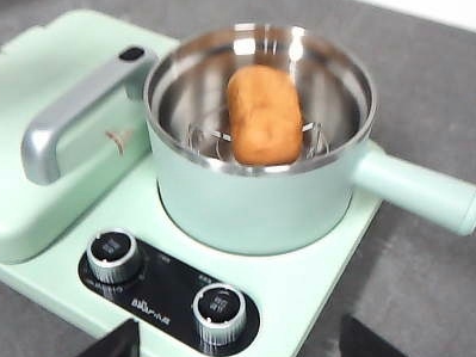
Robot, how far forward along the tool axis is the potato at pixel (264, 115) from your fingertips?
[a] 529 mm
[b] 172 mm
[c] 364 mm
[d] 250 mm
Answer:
d
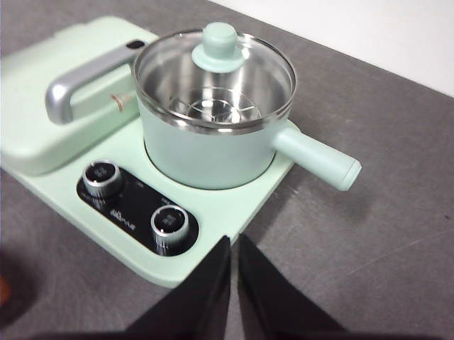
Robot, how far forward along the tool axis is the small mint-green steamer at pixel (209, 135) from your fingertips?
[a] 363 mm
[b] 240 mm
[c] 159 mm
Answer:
c
